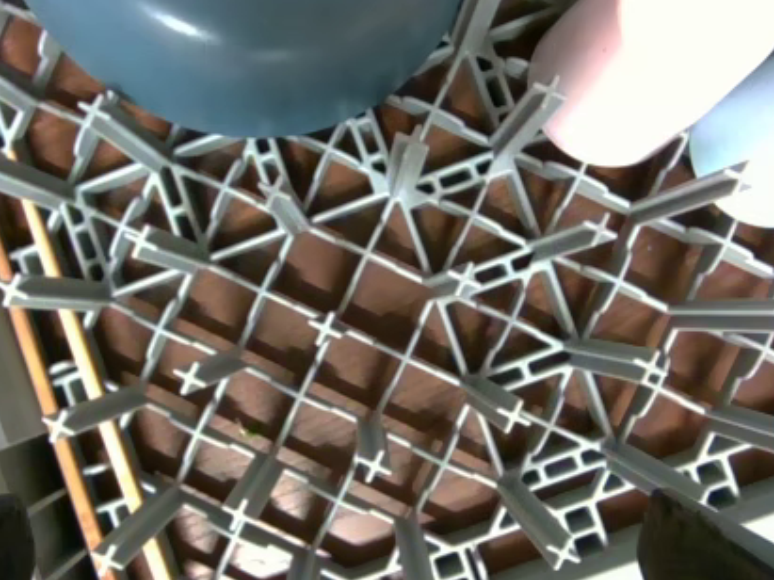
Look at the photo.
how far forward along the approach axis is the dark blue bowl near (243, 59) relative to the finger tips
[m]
0.169m.
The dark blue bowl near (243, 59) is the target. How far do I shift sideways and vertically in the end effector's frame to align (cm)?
3.6cm left; 6.6cm up.
